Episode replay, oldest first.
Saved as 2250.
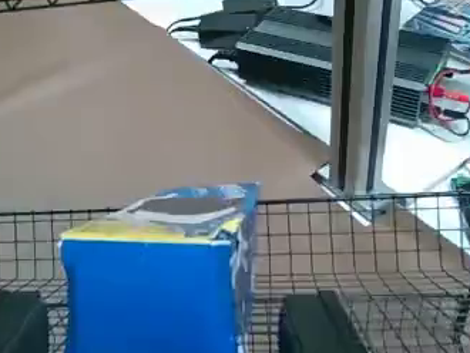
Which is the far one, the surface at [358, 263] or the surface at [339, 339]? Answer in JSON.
{"value": "surface at [358, 263]"}
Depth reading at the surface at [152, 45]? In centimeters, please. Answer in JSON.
{"value_cm": 83.3}
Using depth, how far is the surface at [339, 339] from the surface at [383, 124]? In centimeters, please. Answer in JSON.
{"value_cm": 41.7}
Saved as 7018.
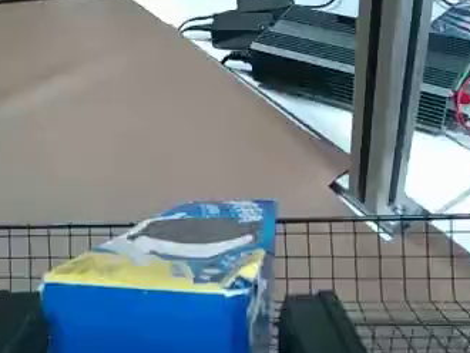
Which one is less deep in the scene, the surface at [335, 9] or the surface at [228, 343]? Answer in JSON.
{"value": "surface at [228, 343]"}
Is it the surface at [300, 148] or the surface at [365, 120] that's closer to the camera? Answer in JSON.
{"value": "surface at [365, 120]"}
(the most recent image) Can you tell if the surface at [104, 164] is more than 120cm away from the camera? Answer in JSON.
{"value": false}
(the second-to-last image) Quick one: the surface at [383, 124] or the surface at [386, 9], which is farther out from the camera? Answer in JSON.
{"value": "surface at [383, 124]"}
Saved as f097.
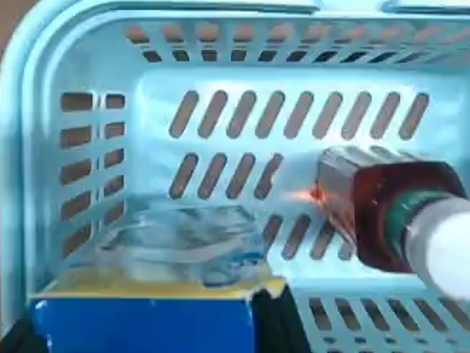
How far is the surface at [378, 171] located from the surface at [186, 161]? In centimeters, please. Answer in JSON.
{"value_cm": 16.6}
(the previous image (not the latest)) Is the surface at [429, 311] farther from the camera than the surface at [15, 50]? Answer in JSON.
{"value": false}
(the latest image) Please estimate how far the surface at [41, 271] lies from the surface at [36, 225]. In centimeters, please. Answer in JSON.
{"value_cm": 2.3}
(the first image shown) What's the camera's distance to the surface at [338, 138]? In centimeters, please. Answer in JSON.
{"value_cm": 53.3}
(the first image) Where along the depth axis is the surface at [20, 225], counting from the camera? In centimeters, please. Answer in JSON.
{"value_cm": 58.1}
